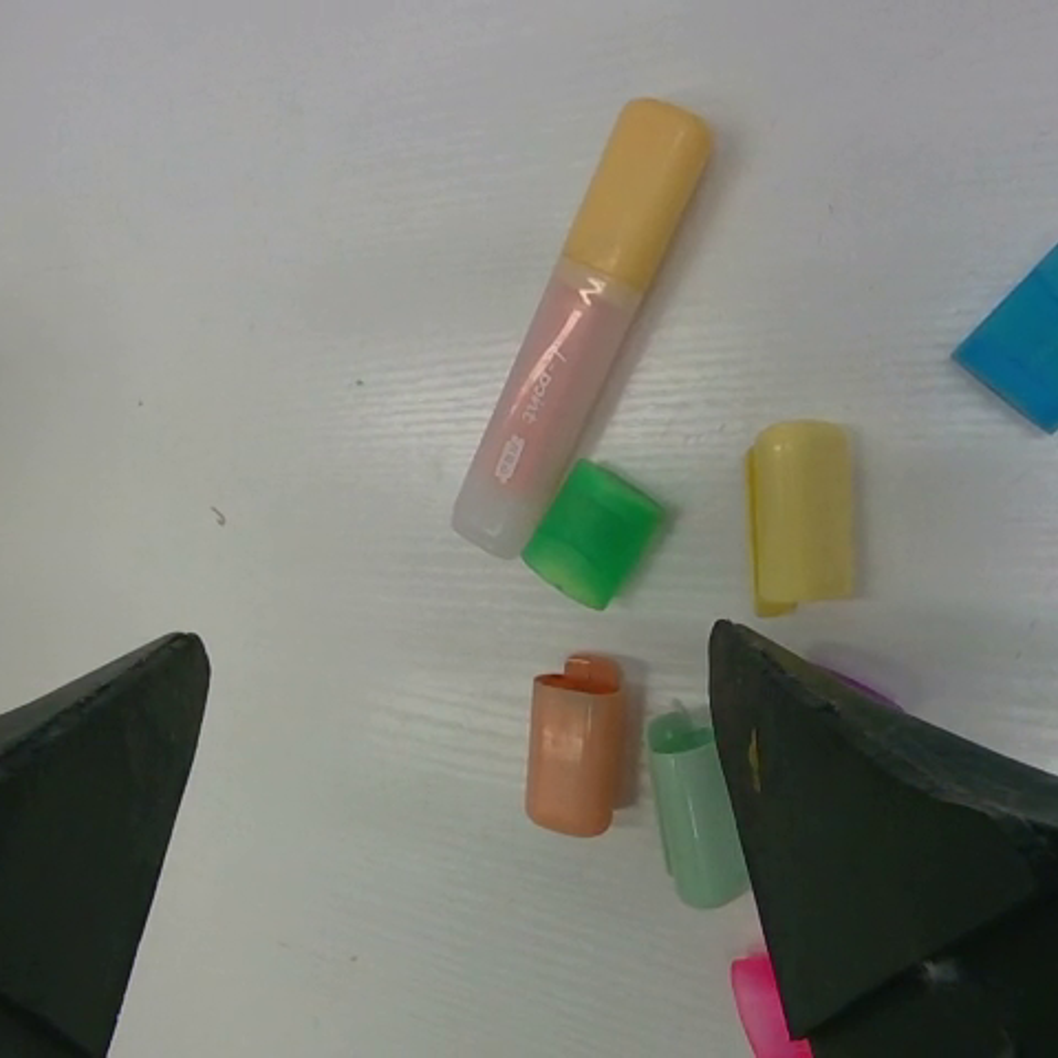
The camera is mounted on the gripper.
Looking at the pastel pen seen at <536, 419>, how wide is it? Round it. Somewhere near 2 centimetres.
